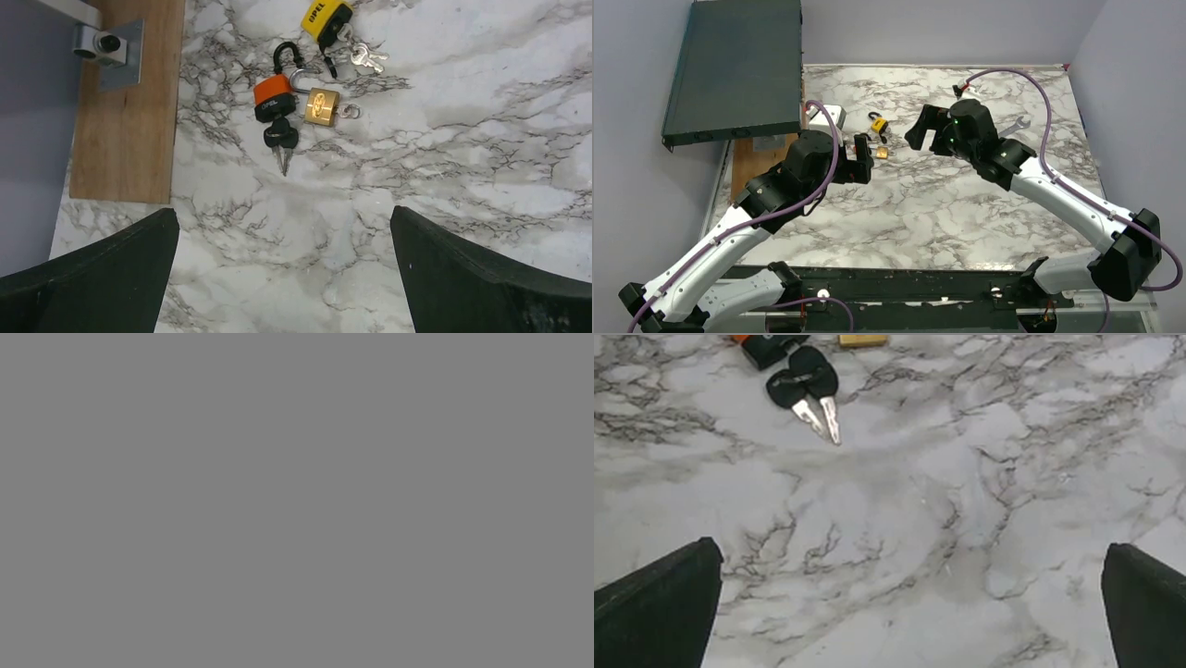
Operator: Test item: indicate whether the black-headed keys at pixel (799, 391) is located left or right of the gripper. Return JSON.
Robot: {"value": "left"}
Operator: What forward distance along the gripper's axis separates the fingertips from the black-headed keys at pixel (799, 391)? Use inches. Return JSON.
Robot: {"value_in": 8.6}
